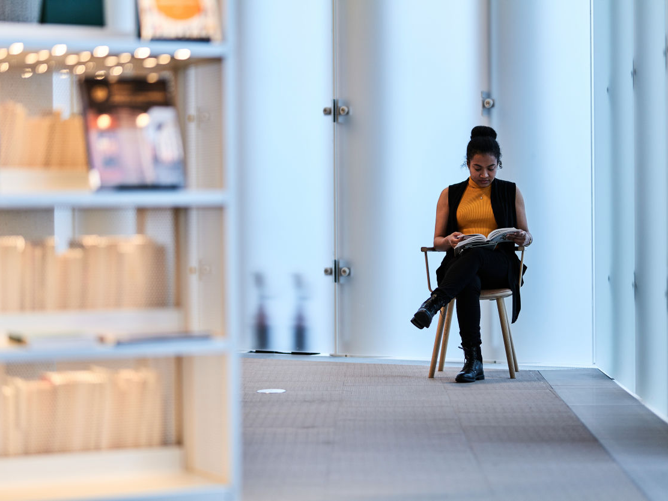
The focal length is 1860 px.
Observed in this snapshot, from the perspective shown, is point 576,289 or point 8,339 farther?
point 576,289

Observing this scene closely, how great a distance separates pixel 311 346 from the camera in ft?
36.0

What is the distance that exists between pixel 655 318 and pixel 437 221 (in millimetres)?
2019

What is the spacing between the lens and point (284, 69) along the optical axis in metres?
11.0

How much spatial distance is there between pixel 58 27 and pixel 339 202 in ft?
20.8

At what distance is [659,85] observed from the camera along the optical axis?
7.17m

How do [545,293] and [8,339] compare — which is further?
[545,293]

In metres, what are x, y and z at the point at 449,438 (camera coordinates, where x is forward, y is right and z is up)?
(6.41, 0.40, -0.65)

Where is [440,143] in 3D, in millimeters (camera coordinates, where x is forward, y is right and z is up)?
(10417, 594, 601)

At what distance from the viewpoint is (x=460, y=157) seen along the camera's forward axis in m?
10.4

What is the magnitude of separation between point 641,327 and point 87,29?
392 centimetres

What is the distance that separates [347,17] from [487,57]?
0.97 m

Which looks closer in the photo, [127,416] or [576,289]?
[127,416]

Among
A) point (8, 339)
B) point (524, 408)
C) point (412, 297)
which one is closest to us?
point (8, 339)

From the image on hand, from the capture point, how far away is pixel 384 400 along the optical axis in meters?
7.89

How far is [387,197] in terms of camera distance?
418 inches

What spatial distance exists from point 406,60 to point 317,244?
1244 millimetres

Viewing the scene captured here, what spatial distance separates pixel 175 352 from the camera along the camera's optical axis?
4.51 meters

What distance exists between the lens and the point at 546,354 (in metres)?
9.95

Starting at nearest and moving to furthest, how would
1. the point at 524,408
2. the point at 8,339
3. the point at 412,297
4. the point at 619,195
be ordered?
the point at 8,339, the point at 524,408, the point at 619,195, the point at 412,297

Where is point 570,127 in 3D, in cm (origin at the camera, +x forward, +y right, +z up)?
(990, 126, 65)

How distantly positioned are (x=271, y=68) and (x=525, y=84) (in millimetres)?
1778

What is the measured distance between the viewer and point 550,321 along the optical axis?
9.96 meters
